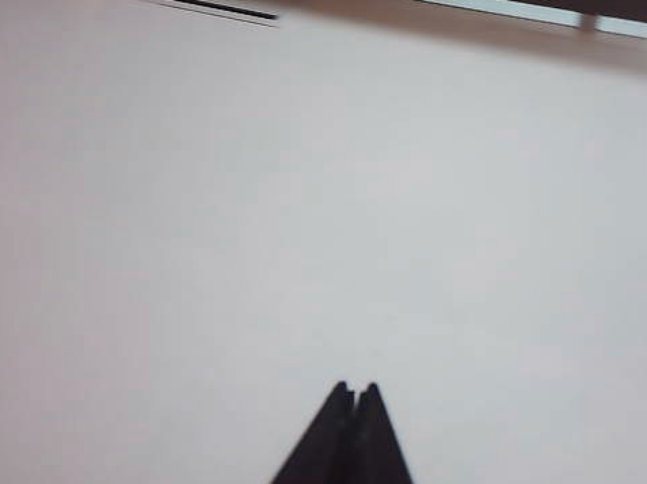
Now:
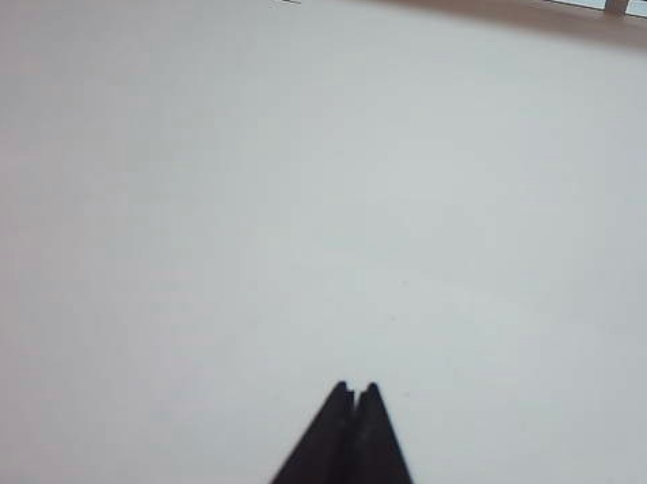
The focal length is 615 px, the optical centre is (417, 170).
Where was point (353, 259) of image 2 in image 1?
[339, 294]
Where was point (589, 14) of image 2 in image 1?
[562, 31]
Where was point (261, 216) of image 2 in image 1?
[247, 252]
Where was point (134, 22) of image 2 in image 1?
[115, 52]
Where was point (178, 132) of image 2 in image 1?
[163, 167]
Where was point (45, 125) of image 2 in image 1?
[30, 165]
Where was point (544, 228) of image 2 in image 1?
[523, 255]
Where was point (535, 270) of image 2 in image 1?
[514, 298]
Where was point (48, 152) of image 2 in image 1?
[34, 193]
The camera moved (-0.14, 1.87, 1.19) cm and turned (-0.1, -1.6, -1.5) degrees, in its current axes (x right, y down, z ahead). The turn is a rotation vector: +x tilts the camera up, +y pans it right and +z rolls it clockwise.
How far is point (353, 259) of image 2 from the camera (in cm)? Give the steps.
In image 1: (339, 294)
Lens distortion: small
Corrected for the turn = (339, 294) rotated by (0.1, 1.6, 1.5) degrees = (353, 291)
Disparity in y = 291 - 259 = 32 px
Pixels from centre = 291 - 170 = 121 px
Depth = (focal length * move down - pixels from centre * move ahead) / disparity = (615 * 1.87 - 121 * 1.19) / 32 = (1150.05 - 143.99) / 32 = 1006.06 / 32 = 31.4 cm
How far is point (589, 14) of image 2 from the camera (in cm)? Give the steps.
In image 1: (562, 31)
Lens distortion: small
Corrected for the turn = (562, 31) rotated by (0.1, 1.6, 1.5) degrees = (584, 33)
Disparity in y = 33 - 14 = 19 px
Pixels from centre = 33 - 170 = -137 px
Depth = (focal length * move down - pixels from centre * move ahead) / disparity = (615 * 1.87 - (-137) * 1.19) / 19 = (1150.05 - (-163.03)) / 19 = 1313.08 / 19 = 69.1 cm
